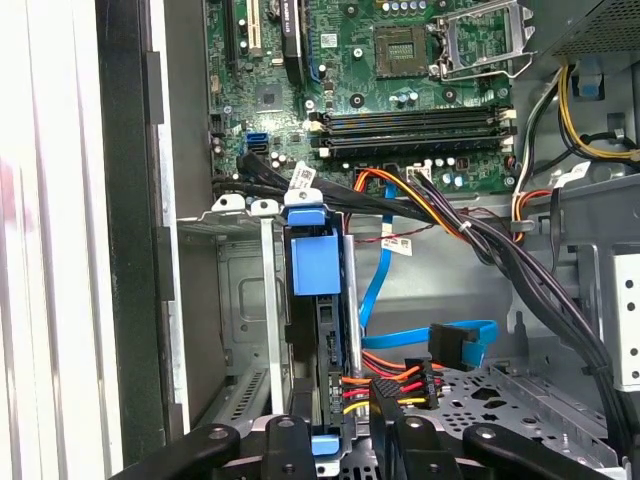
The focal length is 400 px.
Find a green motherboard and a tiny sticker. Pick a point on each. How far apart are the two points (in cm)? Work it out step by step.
Green motherboard: pixel (363, 85), depth ≈ 32.3 cm
Tiny sticker: pixel (327, 39), depth ≈ 32.4 cm
Offset across the image ≈ 4.8 cm
Depth offset = 32.4 − 32.3 = 0.1 cm
Straight-line distance = √(offset across the image² + depth offset²) = √(4.8² + 0.1²) = 4.8 cm
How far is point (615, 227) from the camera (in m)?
0.217
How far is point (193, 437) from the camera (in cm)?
10.6
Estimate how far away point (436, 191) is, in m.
0.274
